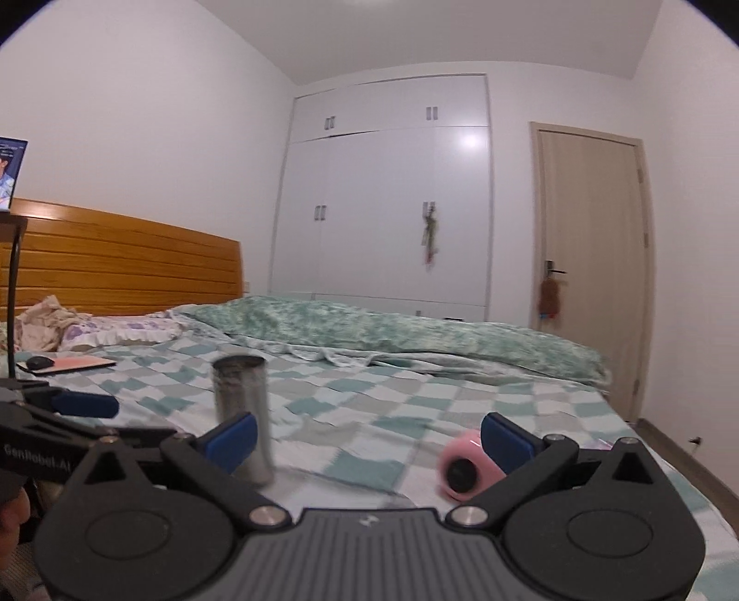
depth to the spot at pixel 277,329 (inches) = 54.4
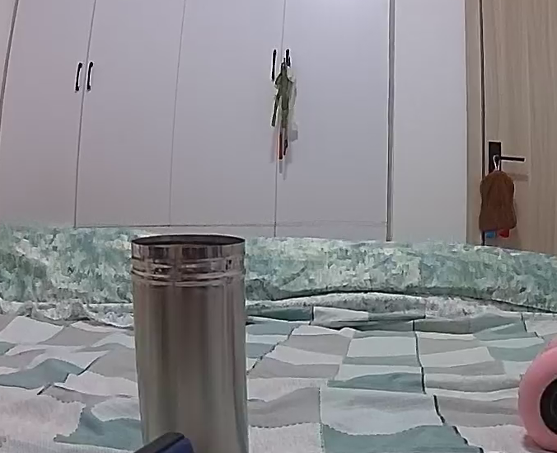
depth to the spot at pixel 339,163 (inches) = 94.6
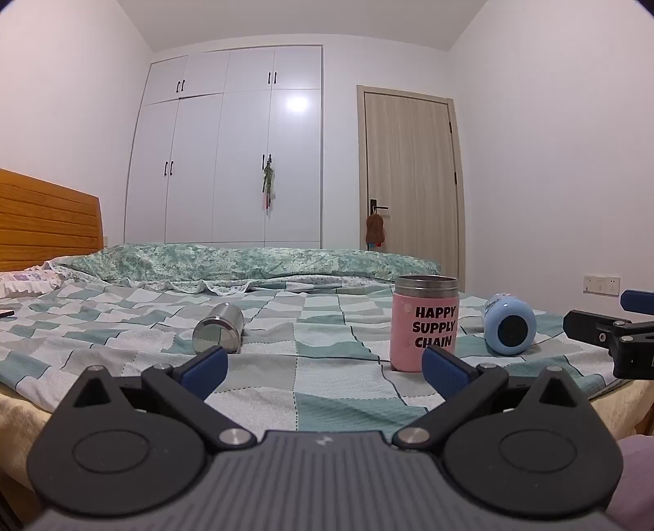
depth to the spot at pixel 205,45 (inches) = 87.9
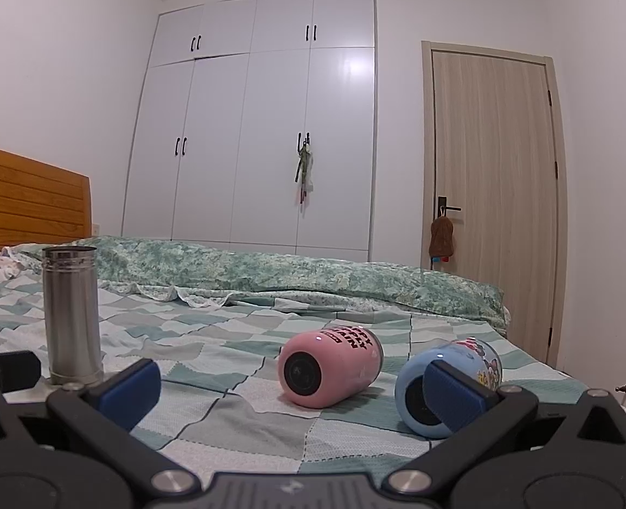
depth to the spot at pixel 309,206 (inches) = 96.3
